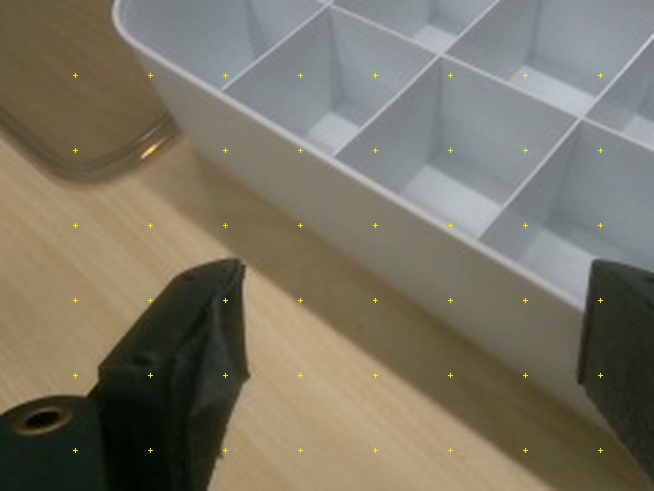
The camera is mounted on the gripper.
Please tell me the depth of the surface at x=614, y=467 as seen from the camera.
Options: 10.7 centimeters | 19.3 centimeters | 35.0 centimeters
19.3 centimeters
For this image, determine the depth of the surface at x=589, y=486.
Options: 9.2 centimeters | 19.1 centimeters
19.1 centimeters
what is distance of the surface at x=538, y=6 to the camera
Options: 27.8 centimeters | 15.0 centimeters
27.8 centimeters
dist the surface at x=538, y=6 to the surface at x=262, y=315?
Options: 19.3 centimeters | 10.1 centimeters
19.3 centimeters
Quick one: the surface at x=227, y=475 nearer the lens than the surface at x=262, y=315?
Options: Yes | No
Yes
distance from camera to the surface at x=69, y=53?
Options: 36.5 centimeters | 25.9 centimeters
36.5 centimeters
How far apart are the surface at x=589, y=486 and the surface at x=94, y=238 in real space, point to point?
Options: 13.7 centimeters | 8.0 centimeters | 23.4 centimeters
23.4 centimeters
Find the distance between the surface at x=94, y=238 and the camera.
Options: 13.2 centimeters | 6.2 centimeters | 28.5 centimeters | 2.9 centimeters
28.5 centimeters
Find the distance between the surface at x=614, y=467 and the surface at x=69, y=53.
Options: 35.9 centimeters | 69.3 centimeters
35.9 centimeters
